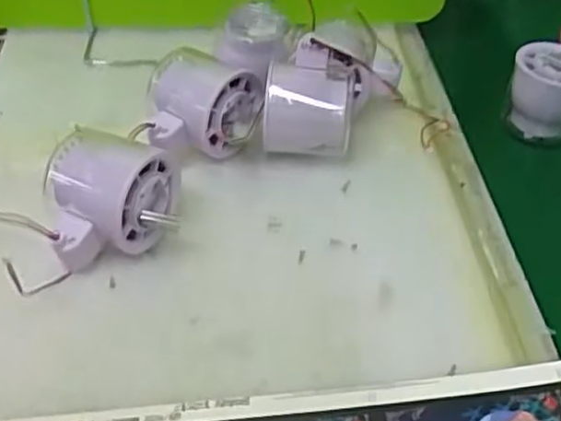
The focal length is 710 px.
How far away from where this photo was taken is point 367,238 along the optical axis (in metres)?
0.421

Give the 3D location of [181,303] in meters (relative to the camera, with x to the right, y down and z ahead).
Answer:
(-0.052, 0.049, 0.376)

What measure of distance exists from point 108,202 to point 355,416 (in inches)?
6.76

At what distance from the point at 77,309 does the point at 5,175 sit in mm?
121

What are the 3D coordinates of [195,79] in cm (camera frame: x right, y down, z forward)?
(-5.5, -8.5, 46.1)

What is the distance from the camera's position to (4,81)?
54.0 centimetres

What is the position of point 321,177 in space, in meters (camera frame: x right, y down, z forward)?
(0.027, -0.022, 0.461)

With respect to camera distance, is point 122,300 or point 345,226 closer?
point 122,300

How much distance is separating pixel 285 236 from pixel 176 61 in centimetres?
14.3

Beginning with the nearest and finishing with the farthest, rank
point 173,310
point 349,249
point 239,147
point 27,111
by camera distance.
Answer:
point 173,310
point 349,249
point 239,147
point 27,111

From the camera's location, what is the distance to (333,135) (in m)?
0.459

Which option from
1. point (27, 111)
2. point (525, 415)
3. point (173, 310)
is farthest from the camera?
point (27, 111)

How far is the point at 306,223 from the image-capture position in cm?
42.8

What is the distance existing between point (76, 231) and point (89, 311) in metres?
0.043

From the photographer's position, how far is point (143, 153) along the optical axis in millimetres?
382

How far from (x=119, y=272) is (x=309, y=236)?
11.1 cm

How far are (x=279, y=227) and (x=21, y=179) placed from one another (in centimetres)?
16.3

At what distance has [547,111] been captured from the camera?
20.01 inches

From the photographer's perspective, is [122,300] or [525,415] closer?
[525,415]

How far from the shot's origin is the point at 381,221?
16.92 inches

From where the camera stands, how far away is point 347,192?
1.504ft

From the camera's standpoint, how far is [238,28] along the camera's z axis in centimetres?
49.0

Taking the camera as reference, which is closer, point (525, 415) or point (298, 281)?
point (525, 415)
